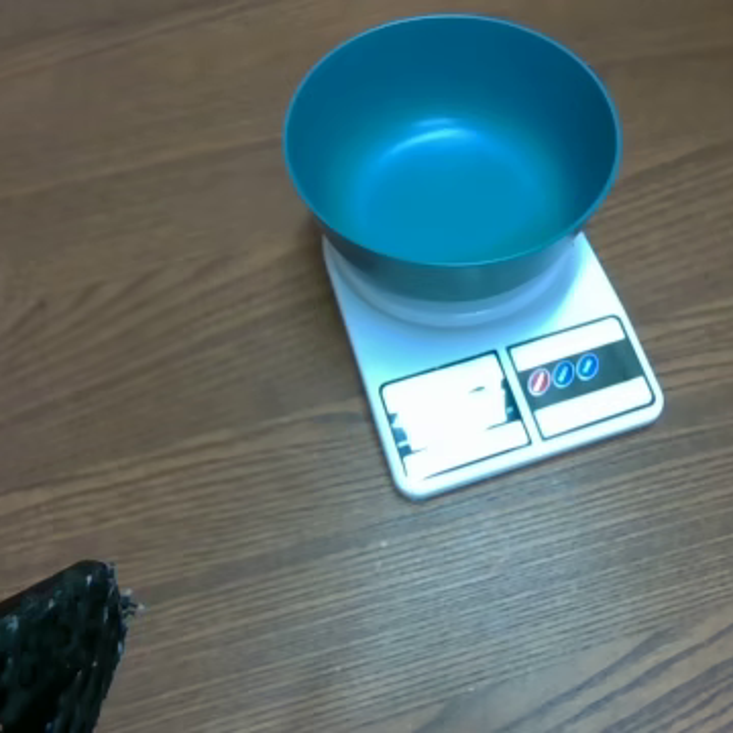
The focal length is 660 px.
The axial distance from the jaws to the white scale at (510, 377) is 0.248 m.
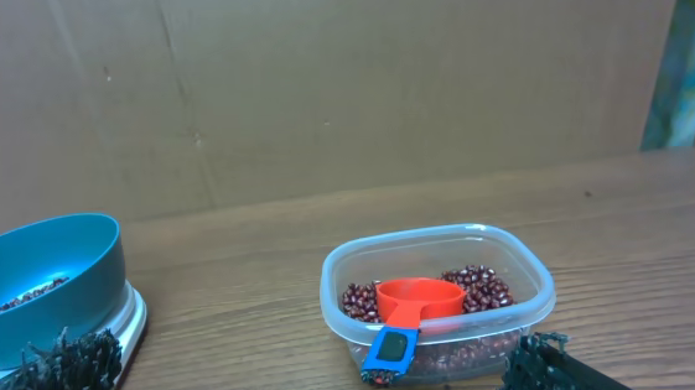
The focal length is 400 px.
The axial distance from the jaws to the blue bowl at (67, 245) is 0.295 m.
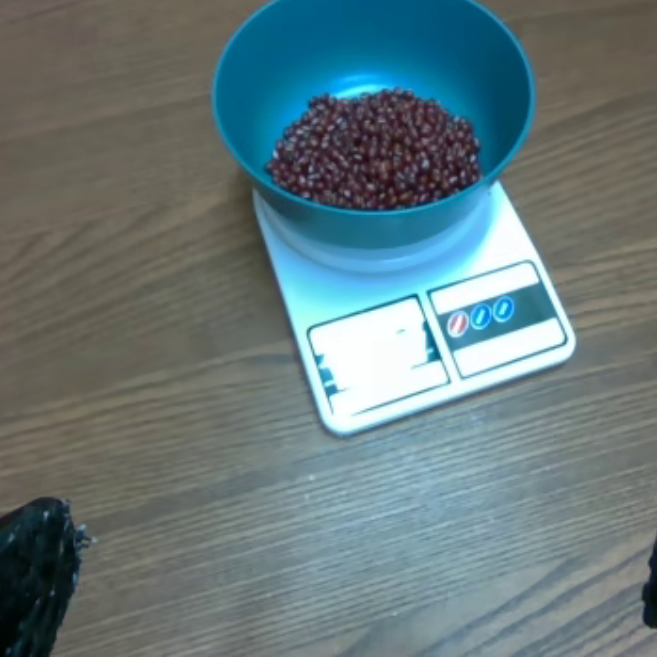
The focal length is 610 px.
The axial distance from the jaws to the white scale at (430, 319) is 0.246 m.
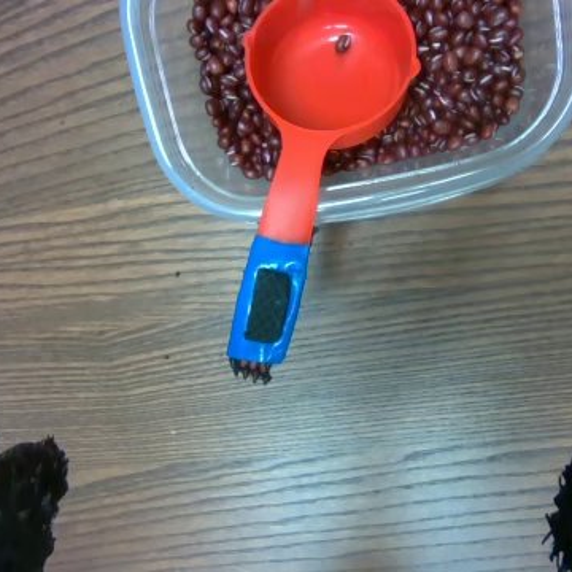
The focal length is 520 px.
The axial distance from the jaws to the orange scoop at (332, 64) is 0.145 m.
